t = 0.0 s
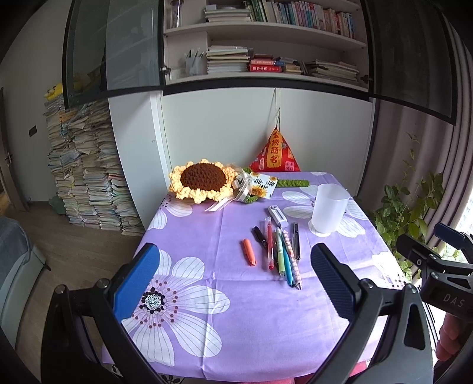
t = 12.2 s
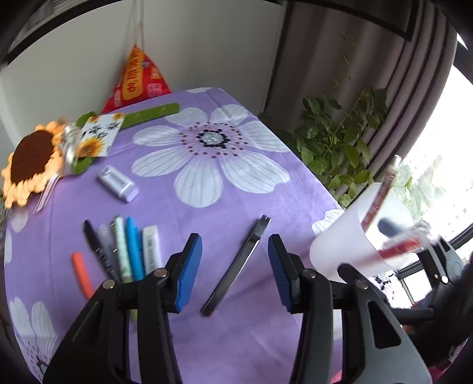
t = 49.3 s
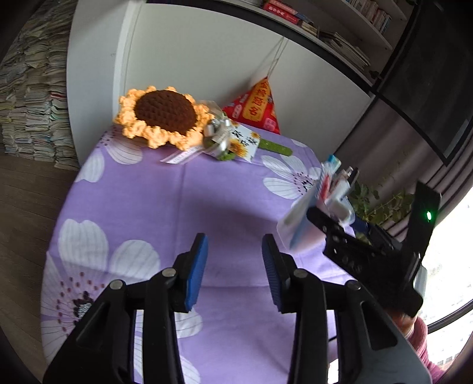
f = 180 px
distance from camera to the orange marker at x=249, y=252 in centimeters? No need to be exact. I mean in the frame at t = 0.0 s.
33 cm
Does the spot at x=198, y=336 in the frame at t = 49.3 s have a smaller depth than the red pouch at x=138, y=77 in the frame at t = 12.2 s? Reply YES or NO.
YES
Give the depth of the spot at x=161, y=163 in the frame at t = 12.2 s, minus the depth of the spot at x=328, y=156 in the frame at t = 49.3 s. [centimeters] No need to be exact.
-67 cm
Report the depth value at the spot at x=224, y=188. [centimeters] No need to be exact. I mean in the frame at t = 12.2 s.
22 cm
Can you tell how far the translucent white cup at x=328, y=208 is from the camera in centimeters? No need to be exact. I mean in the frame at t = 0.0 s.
34 cm
